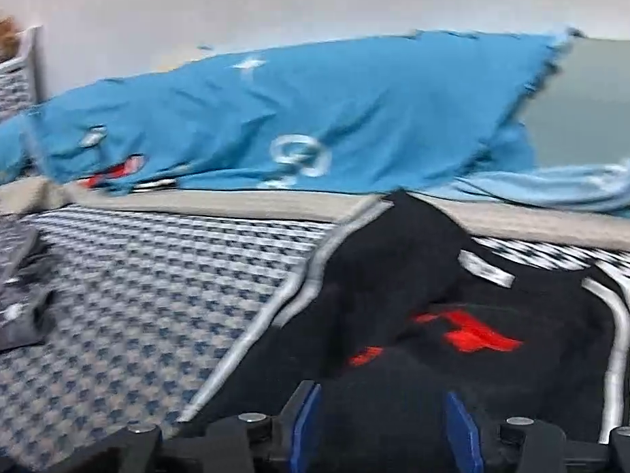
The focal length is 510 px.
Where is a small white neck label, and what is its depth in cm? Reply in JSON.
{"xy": [467, 260], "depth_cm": 38.8}
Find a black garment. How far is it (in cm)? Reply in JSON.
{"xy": [486, 337], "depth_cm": 26.4}
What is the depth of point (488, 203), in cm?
44.5
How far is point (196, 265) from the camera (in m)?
0.486
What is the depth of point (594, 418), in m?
0.265
